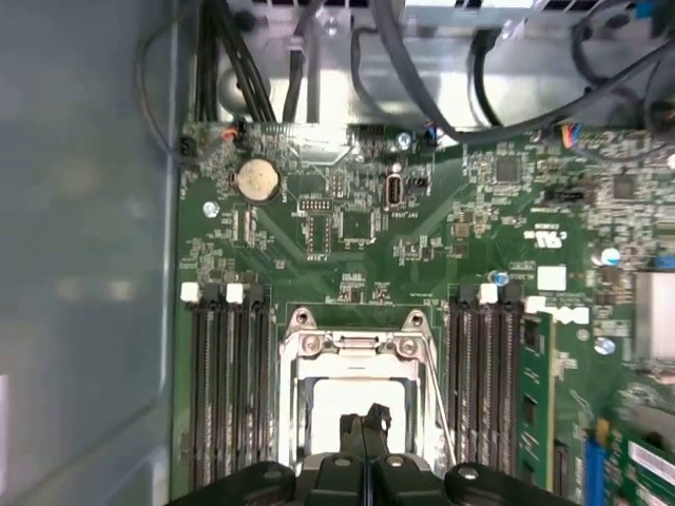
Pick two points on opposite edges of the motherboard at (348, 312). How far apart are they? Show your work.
Actual size ≈ 23.6 cm
Endpoints: (176, 309), (667, 318)
Size in pixels = √((667 − 176)² + (318 − 309)²) = 491 px
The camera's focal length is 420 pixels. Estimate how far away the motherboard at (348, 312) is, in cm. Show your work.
Depth = focal length × actual size ÷ size in pixels = 420 × 23.6 ÷ 491 = 20.2 cm
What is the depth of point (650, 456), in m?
0.17
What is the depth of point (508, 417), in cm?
20.2
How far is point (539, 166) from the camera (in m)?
0.21
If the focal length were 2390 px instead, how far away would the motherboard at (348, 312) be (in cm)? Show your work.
Depth = focal length × actual size ÷ size in pixels = 2390 × 23.6 ÷ 491 = 114.9 cm
